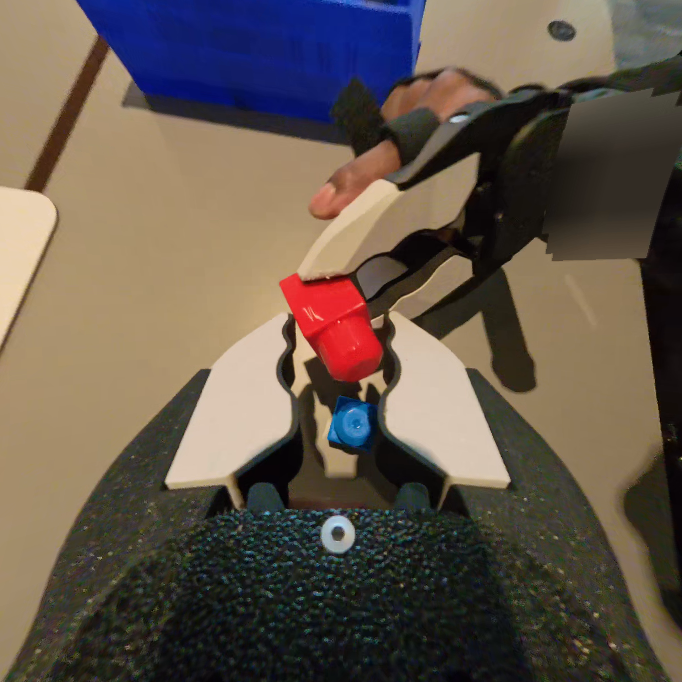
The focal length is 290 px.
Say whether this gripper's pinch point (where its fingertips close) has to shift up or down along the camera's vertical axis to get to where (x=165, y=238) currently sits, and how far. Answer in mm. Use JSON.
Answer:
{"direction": "up", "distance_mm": 87}

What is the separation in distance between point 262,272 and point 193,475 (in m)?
0.225

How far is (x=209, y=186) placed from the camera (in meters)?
0.284

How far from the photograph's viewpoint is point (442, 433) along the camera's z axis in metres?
0.073

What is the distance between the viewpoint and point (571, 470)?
23.0 cm

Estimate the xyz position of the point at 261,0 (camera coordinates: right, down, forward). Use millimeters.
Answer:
(-58, -250, 211)

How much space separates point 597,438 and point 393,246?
0.816 ft

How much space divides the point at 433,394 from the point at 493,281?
0.229 m

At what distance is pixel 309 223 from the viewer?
0.911ft

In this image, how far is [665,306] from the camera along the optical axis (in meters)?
0.262

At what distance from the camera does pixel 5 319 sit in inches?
9.48

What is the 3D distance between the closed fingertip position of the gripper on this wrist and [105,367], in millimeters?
220

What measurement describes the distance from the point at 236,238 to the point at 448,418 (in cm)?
26.1

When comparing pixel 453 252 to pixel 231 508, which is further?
pixel 453 252

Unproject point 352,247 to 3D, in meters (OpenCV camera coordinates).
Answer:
(0.005, -0.041, 0.124)

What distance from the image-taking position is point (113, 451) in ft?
0.731

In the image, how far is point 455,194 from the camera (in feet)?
0.427

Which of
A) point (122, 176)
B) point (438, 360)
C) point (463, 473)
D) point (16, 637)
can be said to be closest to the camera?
point (463, 473)

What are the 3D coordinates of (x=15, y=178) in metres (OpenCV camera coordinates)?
(-0.316, -0.158, 0.278)

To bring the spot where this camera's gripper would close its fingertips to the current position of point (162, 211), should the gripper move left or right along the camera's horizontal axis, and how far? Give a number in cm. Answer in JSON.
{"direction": "left", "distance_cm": 17.2}

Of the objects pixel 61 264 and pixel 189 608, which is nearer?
pixel 189 608

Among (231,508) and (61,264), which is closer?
(231,508)

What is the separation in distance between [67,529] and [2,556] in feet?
0.145

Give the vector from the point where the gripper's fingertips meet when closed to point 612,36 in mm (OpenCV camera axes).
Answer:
(337, -368, 211)

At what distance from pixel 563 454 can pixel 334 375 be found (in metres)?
0.224

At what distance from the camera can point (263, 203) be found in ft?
0.924

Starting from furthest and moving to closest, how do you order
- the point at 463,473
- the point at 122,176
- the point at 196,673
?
1. the point at 122,176
2. the point at 463,473
3. the point at 196,673
